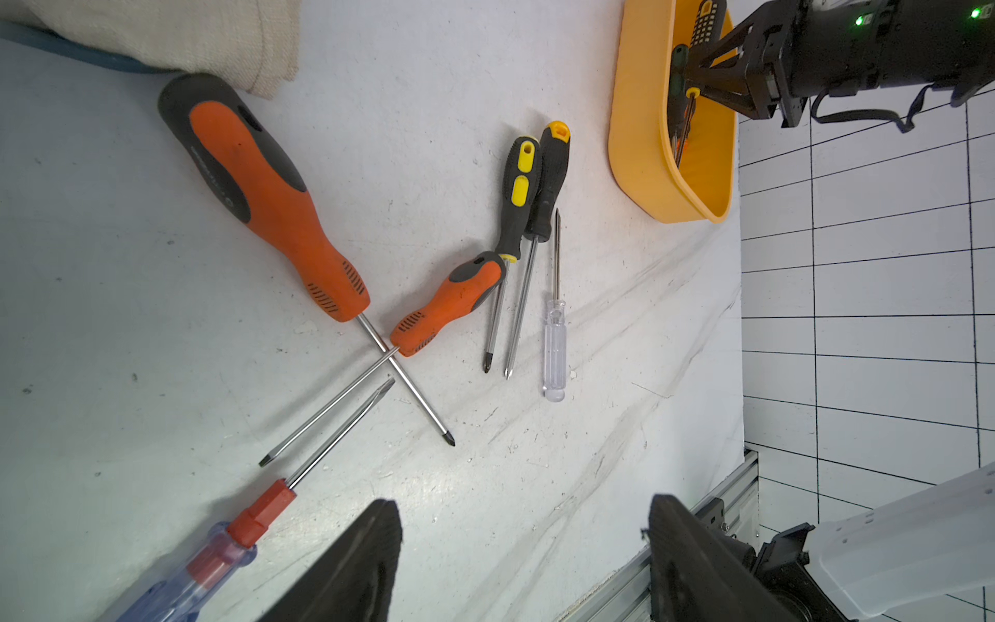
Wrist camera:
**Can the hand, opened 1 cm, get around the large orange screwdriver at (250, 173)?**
No

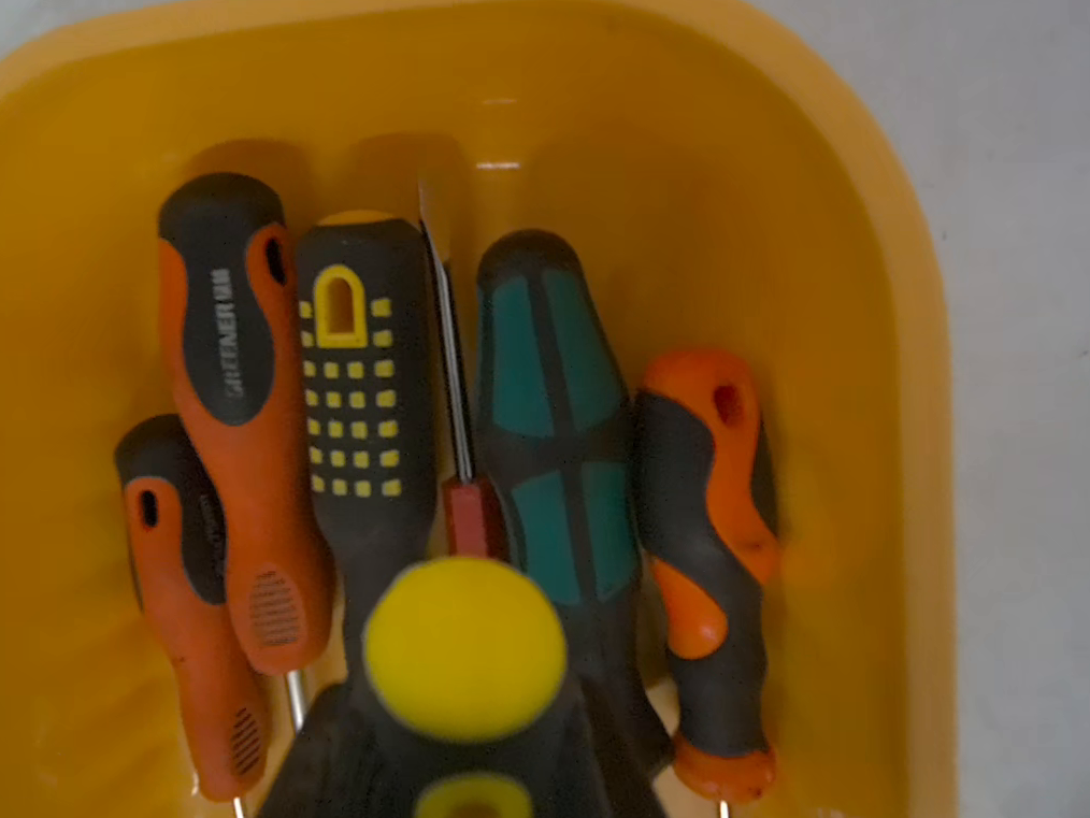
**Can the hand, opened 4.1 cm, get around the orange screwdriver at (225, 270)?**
Yes

